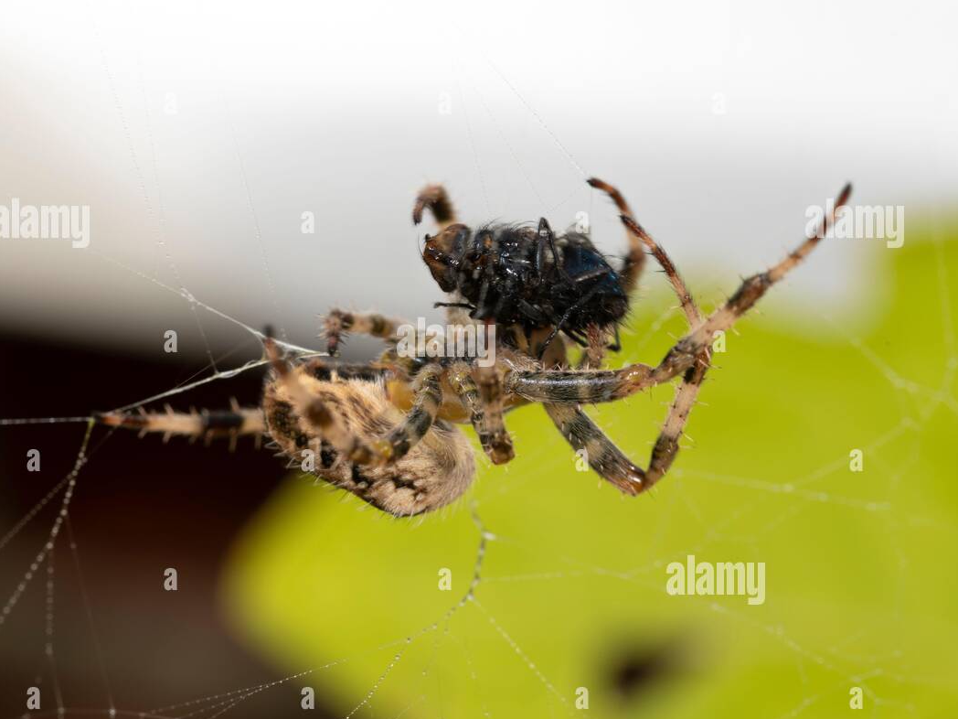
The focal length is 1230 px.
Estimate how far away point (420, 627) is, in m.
0.06
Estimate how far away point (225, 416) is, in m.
0.05
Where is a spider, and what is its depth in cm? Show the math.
Location: (530, 363)
Edge pixels: (102, 423), (846, 197)
Size in the image = sqrt((846 - 102)**2 + (423 - 197)**2) = 778 px
Real size ~ 3.0 cm
Distance = focal length * real size / size in the image = 1230 * 3.0 / 778 = 4.7 cm
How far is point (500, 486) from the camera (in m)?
0.06
